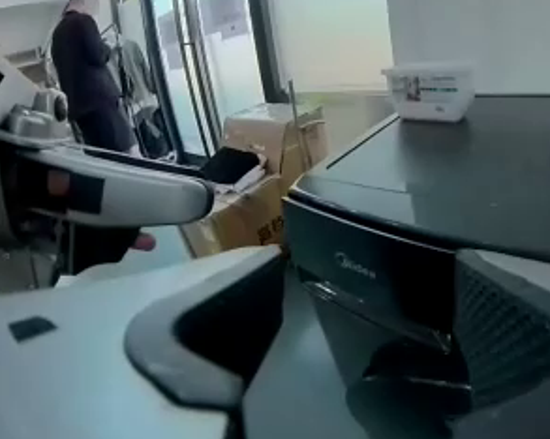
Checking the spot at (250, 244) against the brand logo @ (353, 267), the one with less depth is the brand logo @ (353, 267).
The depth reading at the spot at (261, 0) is 54.1 in.
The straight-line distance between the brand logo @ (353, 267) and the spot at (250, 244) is 38.4 in.
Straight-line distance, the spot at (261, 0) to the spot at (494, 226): 69.8 in.
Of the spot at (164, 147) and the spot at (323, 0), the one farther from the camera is the spot at (164, 147).
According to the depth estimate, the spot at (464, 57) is 25.6 in from the camera.
